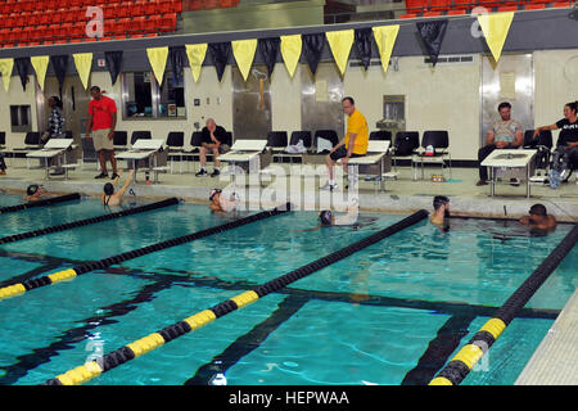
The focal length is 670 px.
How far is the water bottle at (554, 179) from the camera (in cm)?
953.1
